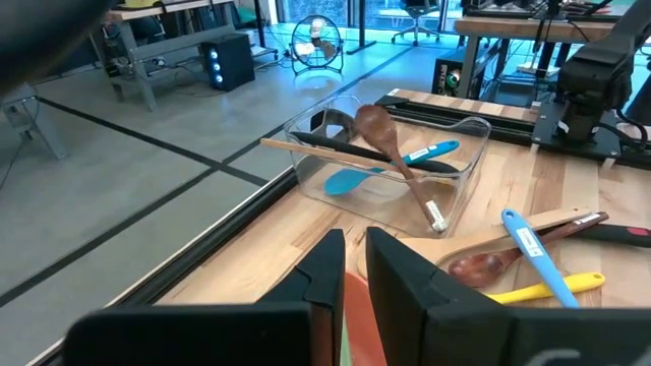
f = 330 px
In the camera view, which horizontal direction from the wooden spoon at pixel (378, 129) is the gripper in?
left
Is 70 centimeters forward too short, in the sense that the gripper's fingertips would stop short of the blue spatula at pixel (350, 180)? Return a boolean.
false
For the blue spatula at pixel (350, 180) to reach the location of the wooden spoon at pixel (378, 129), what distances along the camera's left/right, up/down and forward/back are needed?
right by 3.8 centimeters, then up by 7.0 centimeters, then back by 2.2 centimeters
